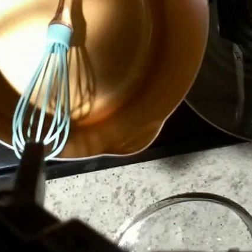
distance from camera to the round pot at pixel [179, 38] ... 41.9cm.
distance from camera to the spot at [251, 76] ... 54.9cm.
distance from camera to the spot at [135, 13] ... 46.5cm.
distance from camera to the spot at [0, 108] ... 43.2cm.
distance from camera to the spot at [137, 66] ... 47.7cm.
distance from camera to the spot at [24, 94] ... 42.0cm.
